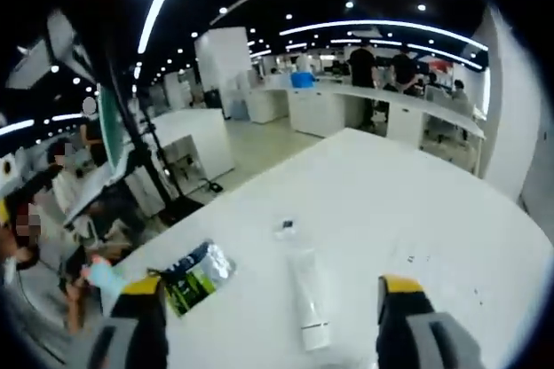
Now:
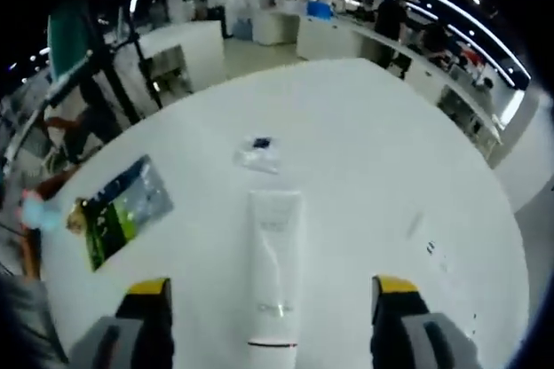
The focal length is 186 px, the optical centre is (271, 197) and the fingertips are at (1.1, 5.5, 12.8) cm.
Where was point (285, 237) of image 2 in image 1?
[312, 275]
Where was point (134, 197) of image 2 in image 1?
[207, 267]
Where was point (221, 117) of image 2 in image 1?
[256, 210]
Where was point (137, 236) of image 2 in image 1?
[214, 291]
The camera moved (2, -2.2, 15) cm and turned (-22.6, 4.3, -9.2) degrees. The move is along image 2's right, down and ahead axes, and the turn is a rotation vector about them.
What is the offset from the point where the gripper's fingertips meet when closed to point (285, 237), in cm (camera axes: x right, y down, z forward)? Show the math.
In image 1: (312, 275)
Lens distortion: too large to triangulate
Depth ≈ 18.4 cm
Right of the camera = (x − centre x) × depth / focal length = (285 − 271) × 18.4 / 186 = 1.4 cm
Down from the camera = (y − centre y) × depth / focal length = (237 − 197) × 18.4 / 186 = 4.0 cm
From the fingertips = (right, down, depth) − fingertips = (1.4, 4.0, 18.4) − (1.1, 5.5, 12.8) = (0.3, -1.5, 5.6) cm
Would closing now pinch that exact spot? no
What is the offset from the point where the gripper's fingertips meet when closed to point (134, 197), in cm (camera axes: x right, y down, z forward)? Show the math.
In image 1: (207, 267)
Lens distortion: too large to triangulate
Depth ≈ 19.7 cm
Right of the camera ≈ -18.1 cm
Down from the camera ≈ 0.0 cm
From the fingertips = (right, down, depth) − fingertips = (-18.1, 0.0, 19.7) − (1.1, 5.5, 12.8) = (-19.2, -5.5, 6.9) cm
Would closing now pinch that exact spot? no
